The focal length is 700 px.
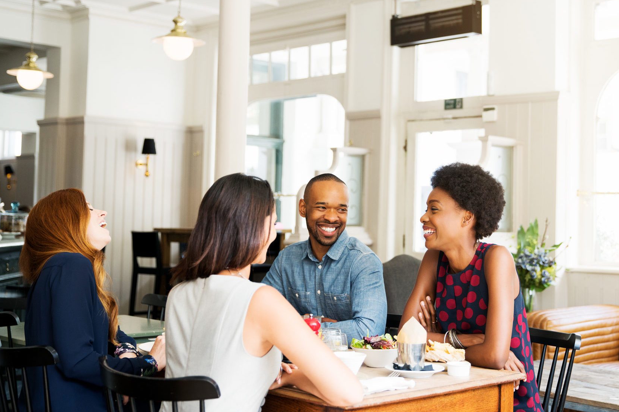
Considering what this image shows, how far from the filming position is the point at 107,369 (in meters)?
1.74

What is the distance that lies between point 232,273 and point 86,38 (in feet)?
23.5

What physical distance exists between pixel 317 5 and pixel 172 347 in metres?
6.30

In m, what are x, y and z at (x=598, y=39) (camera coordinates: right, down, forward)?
(2.48, -1.43, 6.05)

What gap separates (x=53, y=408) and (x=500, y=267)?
58.2 inches

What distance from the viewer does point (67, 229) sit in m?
2.31

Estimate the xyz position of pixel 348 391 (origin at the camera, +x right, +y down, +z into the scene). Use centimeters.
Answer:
(9, 44, 167)

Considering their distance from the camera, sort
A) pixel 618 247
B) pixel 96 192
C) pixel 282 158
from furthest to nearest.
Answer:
pixel 282 158, pixel 96 192, pixel 618 247

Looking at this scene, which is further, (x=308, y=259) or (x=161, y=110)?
(x=161, y=110)

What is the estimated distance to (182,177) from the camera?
9064 millimetres

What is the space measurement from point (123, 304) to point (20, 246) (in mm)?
3631

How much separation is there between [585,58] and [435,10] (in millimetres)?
1431

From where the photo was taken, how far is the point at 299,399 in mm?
1791

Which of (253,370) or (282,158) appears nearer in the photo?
(253,370)

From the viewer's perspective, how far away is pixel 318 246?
2901 mm

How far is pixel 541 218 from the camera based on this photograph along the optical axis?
5874 mm

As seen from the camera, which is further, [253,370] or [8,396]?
[8,396]

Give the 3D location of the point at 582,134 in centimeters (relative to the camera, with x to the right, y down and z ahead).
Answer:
(237, -62, 609)

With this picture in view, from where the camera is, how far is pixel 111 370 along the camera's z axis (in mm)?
1721

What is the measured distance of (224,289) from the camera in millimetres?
1718

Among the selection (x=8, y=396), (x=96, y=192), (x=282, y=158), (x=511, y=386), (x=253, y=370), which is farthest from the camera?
(x=282, y=158)

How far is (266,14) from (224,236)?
670 centimetres

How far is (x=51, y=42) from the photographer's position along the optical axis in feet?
27.2
